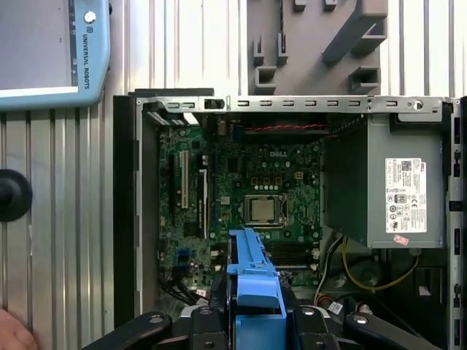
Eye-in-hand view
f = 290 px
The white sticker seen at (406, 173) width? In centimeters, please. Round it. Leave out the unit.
4
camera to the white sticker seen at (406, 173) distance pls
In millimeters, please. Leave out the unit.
297
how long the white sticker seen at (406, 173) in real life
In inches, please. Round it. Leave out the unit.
3
